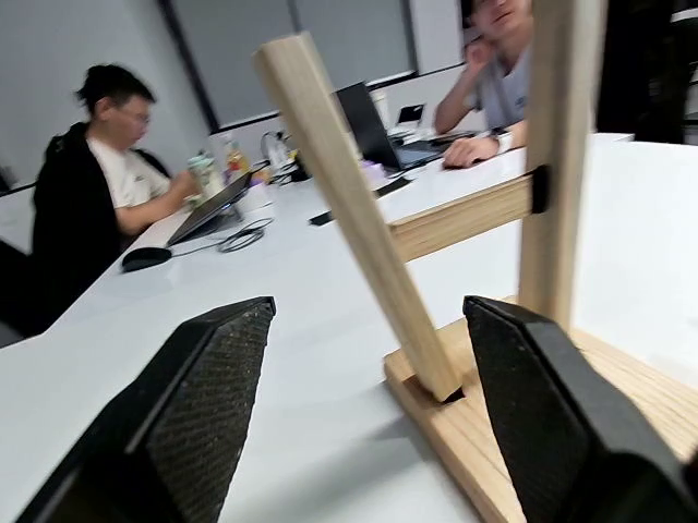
camera depth of the spot at (591, 87): 5.6 in
the spot at (201, 209) depth value: 38.3 in
camera range to the spot at (371, 390): 10.9 in
the spot at (653, 353) or the spot at (201, 385) farther away: The spot at (653, 353)
the spot at (291, 125) vs the spot at (224, 340) nearer: The spot at (224, 340)
